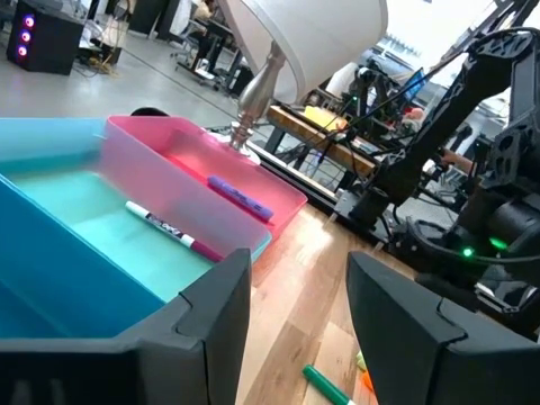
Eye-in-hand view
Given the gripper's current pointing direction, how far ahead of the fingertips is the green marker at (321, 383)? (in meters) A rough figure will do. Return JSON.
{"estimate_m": 0.15}
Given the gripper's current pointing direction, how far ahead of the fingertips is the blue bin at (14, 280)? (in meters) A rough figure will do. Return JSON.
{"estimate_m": 0.13}
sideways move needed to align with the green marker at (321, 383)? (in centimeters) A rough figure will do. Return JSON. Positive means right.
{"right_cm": 3}
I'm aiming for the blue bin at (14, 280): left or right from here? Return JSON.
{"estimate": "left"}
